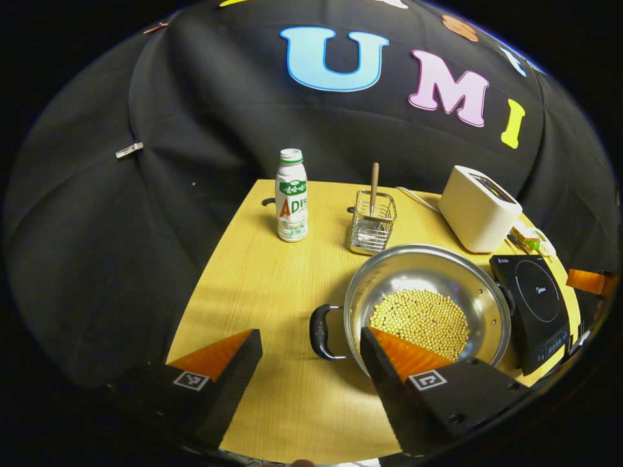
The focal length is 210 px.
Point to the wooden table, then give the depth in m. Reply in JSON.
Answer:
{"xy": [278, 292], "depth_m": 0.332}

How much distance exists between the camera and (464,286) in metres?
0.292

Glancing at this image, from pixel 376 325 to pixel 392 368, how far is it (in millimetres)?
217

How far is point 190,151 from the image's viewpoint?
567 millimetres

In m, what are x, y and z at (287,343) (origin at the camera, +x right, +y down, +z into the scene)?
(-0.035, 0.176, 0.259)

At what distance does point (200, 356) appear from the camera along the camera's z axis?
9.1cm

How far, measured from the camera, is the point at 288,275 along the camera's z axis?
0.362 meters

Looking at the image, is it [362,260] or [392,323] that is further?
[362,260]

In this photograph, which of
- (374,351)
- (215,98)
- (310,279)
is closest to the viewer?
(374,351)

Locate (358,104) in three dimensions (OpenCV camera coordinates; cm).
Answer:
(14.8, -47.2, 54.2)

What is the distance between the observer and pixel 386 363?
0.287 feet

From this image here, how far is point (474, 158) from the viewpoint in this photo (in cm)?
62.2

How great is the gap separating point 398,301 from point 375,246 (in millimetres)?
128

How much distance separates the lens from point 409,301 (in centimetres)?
30.9

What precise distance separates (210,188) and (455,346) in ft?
2.765

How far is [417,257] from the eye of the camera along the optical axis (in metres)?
0.323

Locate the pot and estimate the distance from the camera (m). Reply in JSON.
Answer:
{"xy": [427, 305], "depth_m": 0.300}

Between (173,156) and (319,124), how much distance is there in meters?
0.509

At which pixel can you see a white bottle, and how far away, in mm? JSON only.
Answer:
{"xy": [291, 196], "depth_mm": 354}

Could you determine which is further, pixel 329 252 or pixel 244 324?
pixel 329 252

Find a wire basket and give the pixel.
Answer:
[372, 222]
